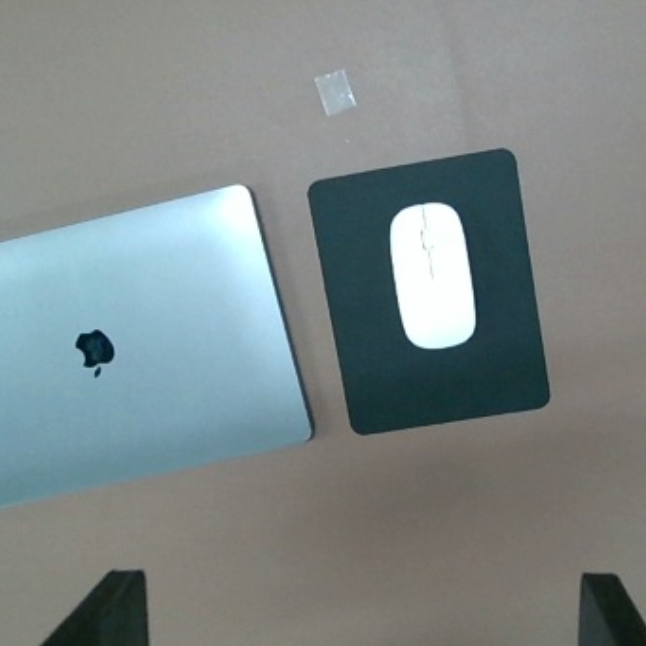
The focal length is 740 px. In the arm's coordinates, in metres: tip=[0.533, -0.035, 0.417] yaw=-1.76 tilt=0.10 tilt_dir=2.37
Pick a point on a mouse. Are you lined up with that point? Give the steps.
Mouse: pixel (432, 277)
Spot straight below the gripper: (426, 301)
Gap right in the image ≈ 0.005 m
Gap up in the image ≈ 0.019 m
Image right, in the arm's axes = (cos(yaw), sin(yaw)) = (cos(-1.76), sin(-1.76)) = (-0.188, -0.982)
Image up, in the arm's axes = (-sin(yaw), cos(yaw)) = (0.982, -0.188)
Move = gap right * image right + gap up * image up = 0.005 * (-0.188, -0.982) + 0.019 * (0.982, -0.188) = (0.018, -0.008) m
New position = tip + move = (0.533, -0.035) + (0.018, -0.008) = (0.551, -0.043) m
Distance to move = sqrt(0.018^2 + (-0.008)^2) = 0.01970 m
Lined up (within 0.02 m)? 0.01970 < 0.02, so yes
